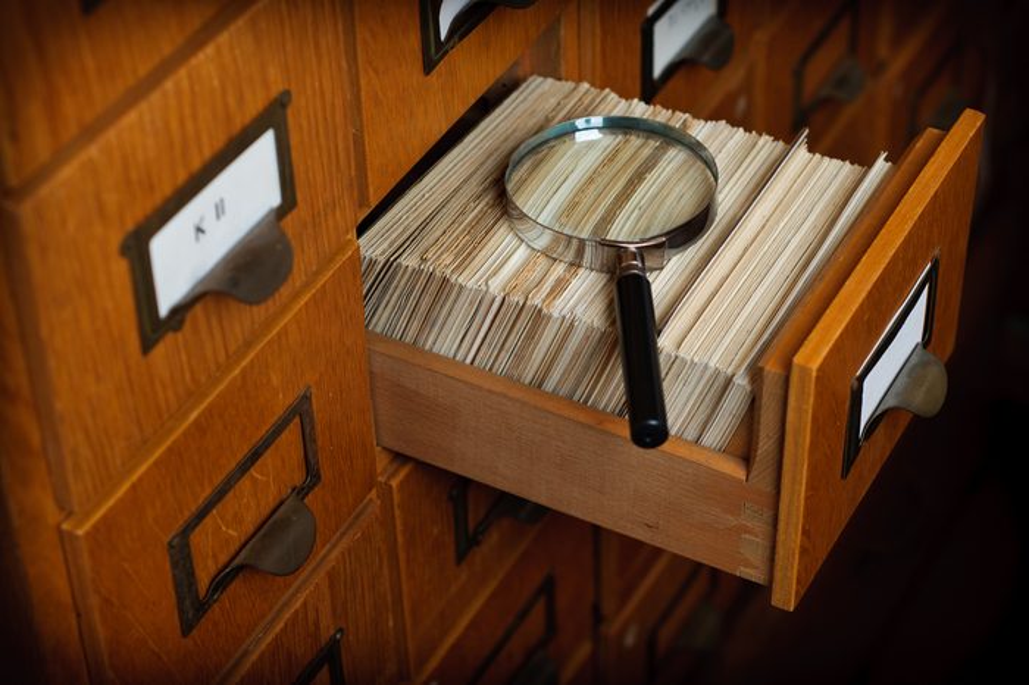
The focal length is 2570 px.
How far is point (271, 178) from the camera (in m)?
0.92
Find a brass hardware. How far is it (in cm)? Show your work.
Pixel: (916, 385)
Edges: (875, 419), (940, 360)
Span in the image = √((940 - 875)² + (419 - 360)²) = 88 px
Physical span ≈ 3.6 cm
Distance = focal length × physical span / span in the image = 2570 × 3.6 / 88 = 105.1 cm
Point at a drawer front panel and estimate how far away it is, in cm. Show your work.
Pixel: (853, 346)
Edges: (773, 601), (972, 112)
Span in the image = √((972 - 773)² + (601 - 112)²) = 528 px
Physical span ≈ 20.5 cm
Distance = focal length × physical span / span in the image = 2570 × 20.5 / 528 = 99.8 cm
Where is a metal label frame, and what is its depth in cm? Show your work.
Pixel: (183, 196)
Edges: (135, 307), (291, 96)
Span in the image = √((291 - 135)² + (307 - 96)²) = 262 px
Physical span ≈ 9.0 cm
Distance = focal length × physical span / span in the image = 2570 × 9.0 / 262 = 88.3 cm
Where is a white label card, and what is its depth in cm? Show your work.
Pixel: (213, 222)
Edges: (155, 296), (274, 130)
Span in the image = √((274 - 155)² + (296 - 130)²) = 204 px
Physical span ≈ 7.2 cm
Distance = focal length × physical span / span in the image = 2570 × 7.2 / 204 = 90.7 cm
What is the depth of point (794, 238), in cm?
102.8
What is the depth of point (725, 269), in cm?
101.7
